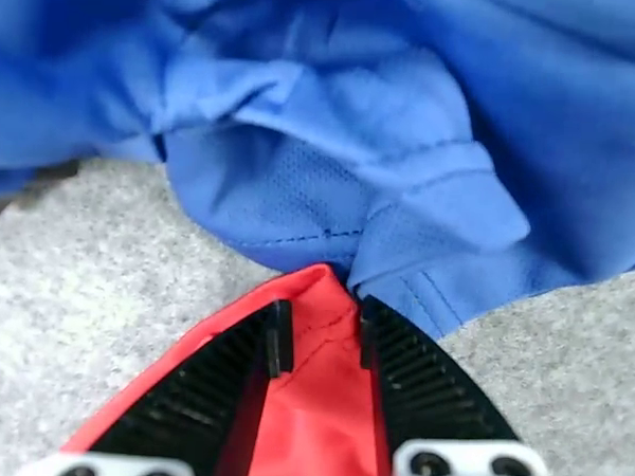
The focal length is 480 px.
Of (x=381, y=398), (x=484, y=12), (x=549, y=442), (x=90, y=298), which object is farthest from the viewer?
(x=549, y=442)

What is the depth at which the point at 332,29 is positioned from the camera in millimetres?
84

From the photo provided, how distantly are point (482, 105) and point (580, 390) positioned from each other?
10.5cm

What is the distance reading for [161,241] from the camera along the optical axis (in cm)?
12.2

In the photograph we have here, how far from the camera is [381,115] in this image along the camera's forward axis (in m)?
0.07

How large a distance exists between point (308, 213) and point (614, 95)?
0.210 feet

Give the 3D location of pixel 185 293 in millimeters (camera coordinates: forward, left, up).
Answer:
(128, 35, -15)

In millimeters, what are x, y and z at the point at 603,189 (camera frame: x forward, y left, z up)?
(82, -48, 8)

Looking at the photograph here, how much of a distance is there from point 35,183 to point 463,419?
0.11m

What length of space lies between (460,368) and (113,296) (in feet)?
0.29

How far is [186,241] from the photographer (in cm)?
12.2

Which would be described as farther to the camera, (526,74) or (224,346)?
(224,346)

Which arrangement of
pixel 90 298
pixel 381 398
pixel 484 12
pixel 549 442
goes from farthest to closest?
pixel 549 442 → pixel 90 298 → pixel 381 398 → pixel 484 12

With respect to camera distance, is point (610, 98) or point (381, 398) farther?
point (381, 398)

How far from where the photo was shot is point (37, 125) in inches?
2.09

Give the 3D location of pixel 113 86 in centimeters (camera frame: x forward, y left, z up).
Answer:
(6.2, 2.6, 1.9)

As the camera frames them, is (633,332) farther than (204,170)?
Yes

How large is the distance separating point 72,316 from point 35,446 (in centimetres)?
5.1

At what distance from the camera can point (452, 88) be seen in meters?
0.08

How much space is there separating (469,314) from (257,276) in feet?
0.19

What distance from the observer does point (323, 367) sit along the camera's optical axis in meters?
0.13

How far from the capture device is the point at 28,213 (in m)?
0.12

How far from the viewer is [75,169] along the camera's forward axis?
11.4cm
